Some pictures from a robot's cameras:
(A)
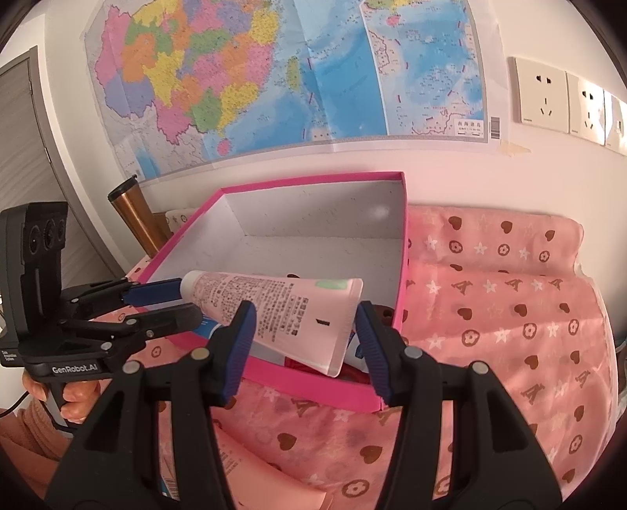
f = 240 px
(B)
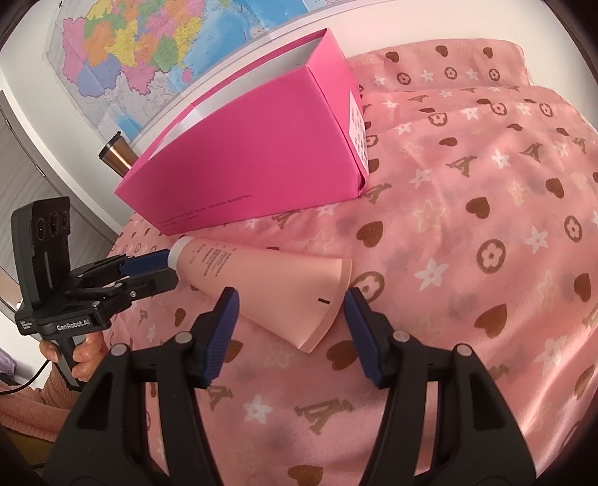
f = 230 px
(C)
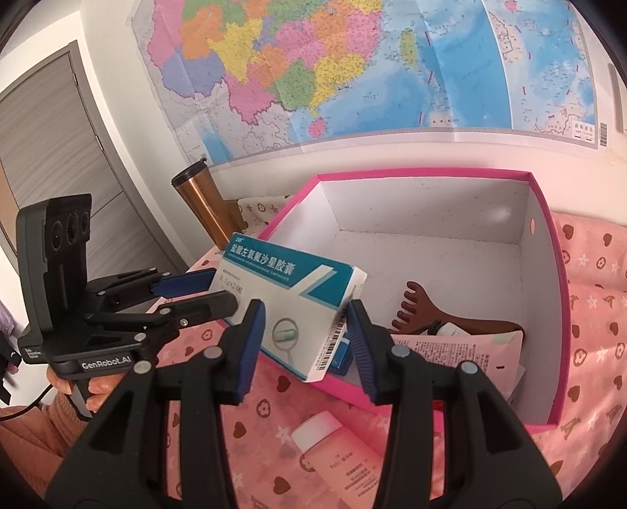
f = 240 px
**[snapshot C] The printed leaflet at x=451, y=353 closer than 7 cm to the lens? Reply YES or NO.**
NO

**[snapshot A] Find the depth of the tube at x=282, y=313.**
The picture puts the tube at x=282, y=313 at a depth of 12.7 cm.

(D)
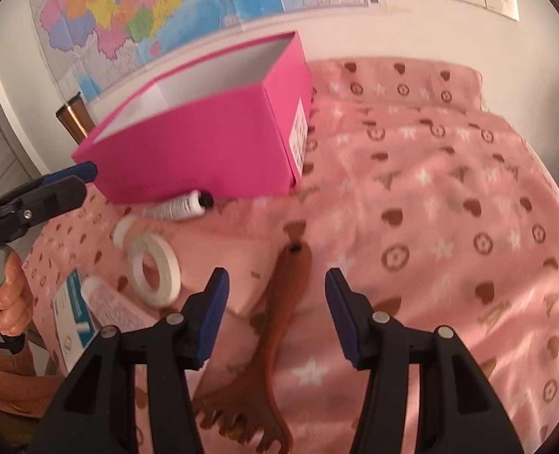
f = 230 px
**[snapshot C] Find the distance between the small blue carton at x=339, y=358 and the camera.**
The small blue carton at x=339, y=358 lies at roughly 20.8 cm from the camera.

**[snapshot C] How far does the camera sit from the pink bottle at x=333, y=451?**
Seen from the camera, the pink bottle at x=333, y=451 lies at a depth of 13.6 cm.

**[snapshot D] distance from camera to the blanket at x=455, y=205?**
The camera's distance to the blanket at x=455, y=205 comes out to 15.3 cm.

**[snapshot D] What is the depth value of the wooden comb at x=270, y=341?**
The wooden comb at x=270, y=341 sits 12.5 cm from the camera.

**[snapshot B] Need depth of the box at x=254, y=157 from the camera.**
The range from the camera to the box at x=254, y=157 is 15.7 cm.

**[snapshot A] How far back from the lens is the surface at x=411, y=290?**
The estimated depth of the surface at x=411, y=290 from the camera is 26.5 cm.

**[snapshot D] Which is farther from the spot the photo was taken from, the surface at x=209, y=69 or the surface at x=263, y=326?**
For the surface at x=209, y=69 versus the surface at x=263, y=326, the deeper object is the surface at x=209, y=69.

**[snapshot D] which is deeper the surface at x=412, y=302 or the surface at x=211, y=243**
Of the surface at x=412, y=302 and the surface at x=211, y=243, the one with the larger depth is the surface at x=211, y=243.

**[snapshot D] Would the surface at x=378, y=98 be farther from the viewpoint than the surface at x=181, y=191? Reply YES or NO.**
YES

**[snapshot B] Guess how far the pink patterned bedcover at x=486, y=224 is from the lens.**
The z-distance from the camera to the pink patterned bedcover at x=486, y=224 is 10.1 cm.

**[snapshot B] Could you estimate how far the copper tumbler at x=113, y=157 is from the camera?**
The distance from the camera to the copper tumbler at x=113, y=157 is 42.1 cm.

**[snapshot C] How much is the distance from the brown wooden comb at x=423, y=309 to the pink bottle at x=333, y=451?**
The real-world distance between the brown wooden comb at x=423, y=309 and the pink bottle at x=333, y=451 is approximately 15.9 cm.

